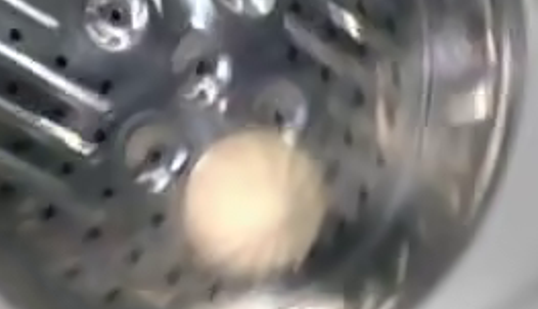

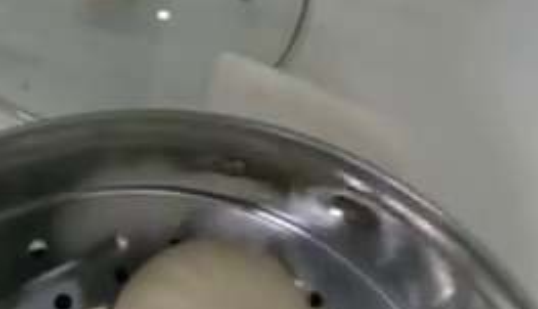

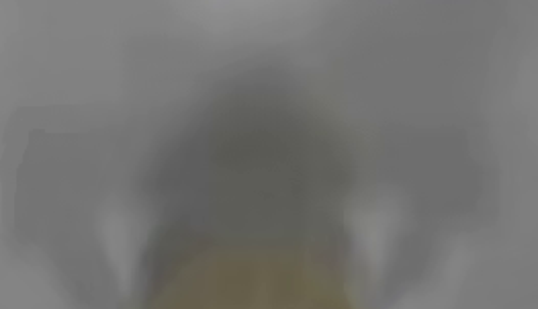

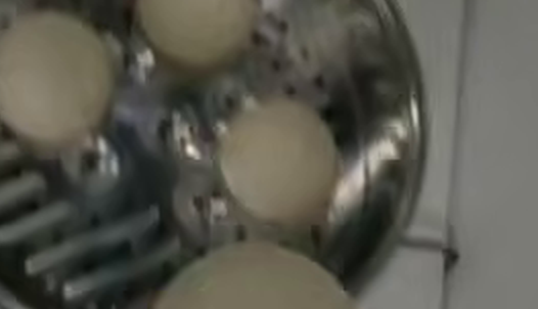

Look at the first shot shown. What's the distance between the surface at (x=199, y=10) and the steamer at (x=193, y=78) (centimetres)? Somewhere around 3.8 cm.
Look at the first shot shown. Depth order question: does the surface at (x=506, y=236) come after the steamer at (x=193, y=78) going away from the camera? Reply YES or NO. YES
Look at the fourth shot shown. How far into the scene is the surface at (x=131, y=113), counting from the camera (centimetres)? Its depth is about 42.3 cm.
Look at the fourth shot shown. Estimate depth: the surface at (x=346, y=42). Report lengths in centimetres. 44.0 cm.
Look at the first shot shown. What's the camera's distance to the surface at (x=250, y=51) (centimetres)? 39.3 cm, roughly.
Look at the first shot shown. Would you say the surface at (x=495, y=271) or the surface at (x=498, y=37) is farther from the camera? I think the surface at (x=495, y=271).
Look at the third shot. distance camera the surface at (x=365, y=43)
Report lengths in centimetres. The camera is 25.6 cm from the surface at (x=365, y=43).
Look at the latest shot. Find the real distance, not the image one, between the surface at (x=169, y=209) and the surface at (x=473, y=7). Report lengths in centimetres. Close to 45.4 cm.
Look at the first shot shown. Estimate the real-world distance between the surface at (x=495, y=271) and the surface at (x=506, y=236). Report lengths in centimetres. Straight line: 3.6 cm.
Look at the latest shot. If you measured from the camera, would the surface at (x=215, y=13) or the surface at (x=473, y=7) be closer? The surface at (x=215, y=13) is nearer the lens.
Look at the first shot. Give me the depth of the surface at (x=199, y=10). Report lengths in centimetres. Looks like 38.5 cm.
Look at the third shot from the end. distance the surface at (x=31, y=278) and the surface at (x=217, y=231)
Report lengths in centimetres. Close to 7.4 cm.
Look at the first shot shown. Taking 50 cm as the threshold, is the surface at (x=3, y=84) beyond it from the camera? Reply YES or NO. NO
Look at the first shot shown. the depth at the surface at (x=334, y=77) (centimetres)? Close to 40.2 cm.
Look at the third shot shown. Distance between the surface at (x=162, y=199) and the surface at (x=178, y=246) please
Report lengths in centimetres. Just about 1.8 cm.
